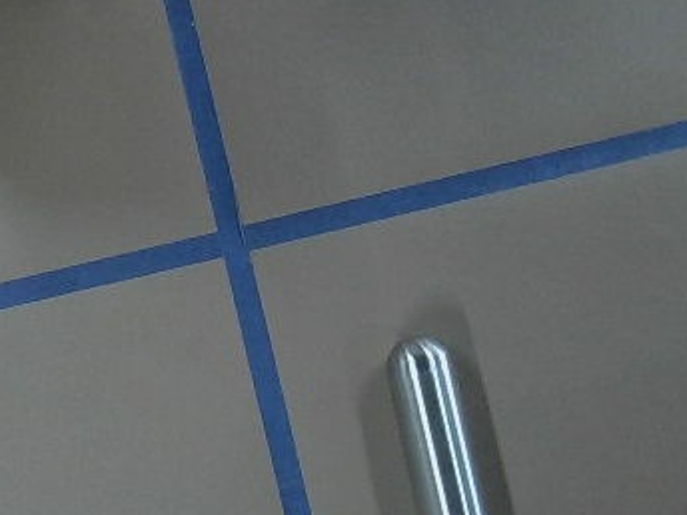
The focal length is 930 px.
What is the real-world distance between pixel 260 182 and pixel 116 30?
0.079 m

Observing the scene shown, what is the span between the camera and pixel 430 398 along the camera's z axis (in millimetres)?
331

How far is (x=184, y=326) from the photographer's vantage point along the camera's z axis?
0.341 metres

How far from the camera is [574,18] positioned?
1.200 feet

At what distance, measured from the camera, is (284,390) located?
0.341m

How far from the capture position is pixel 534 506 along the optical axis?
344 mm

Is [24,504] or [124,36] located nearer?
[24,504]

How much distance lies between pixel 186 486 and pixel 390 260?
0.113 metres

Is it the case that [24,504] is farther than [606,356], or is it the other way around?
[606,356]

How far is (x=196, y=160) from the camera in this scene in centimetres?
34.9

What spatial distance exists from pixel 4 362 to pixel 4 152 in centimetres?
7.9

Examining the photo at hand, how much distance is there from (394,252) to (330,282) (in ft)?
0.086

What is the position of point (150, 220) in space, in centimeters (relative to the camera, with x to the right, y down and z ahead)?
(-7.2, -1.4, 34.5)

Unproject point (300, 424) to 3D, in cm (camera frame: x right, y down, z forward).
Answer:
(-1.6, 6.2, 34.0)

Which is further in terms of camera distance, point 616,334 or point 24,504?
point 616,334

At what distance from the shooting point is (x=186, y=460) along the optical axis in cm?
33.5

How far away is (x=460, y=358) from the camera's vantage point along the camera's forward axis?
13.71 inches

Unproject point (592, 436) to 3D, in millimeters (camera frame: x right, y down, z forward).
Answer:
(91, 66, 348)

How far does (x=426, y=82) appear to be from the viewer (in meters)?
0.359

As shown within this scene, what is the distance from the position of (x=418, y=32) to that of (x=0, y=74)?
158mm

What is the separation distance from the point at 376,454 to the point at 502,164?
0.117 metres
